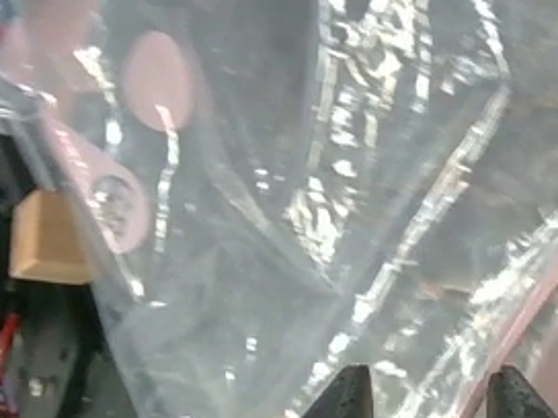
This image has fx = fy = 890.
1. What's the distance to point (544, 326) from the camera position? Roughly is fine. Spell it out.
six inches
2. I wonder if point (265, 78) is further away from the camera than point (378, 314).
yes
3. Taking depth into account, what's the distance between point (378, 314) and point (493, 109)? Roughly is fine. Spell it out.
two inches
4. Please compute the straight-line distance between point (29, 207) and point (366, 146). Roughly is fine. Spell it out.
seven inches
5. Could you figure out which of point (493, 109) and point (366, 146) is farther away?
point (366, 146)
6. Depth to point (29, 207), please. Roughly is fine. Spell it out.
fifteen inches
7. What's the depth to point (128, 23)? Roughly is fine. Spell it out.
fifteen inches
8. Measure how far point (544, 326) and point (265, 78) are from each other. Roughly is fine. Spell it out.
six inches
